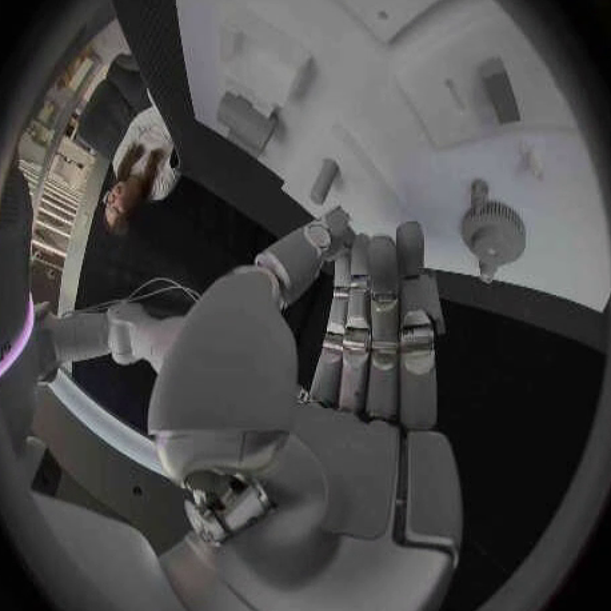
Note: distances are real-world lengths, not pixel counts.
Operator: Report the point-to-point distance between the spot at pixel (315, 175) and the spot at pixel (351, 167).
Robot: About 5.0 centimetres
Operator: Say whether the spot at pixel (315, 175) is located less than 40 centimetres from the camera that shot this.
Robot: Yep
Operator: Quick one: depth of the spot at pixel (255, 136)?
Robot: About 13.1 centimetres
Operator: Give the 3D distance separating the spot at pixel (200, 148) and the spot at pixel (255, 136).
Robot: About 22.9 centimetres
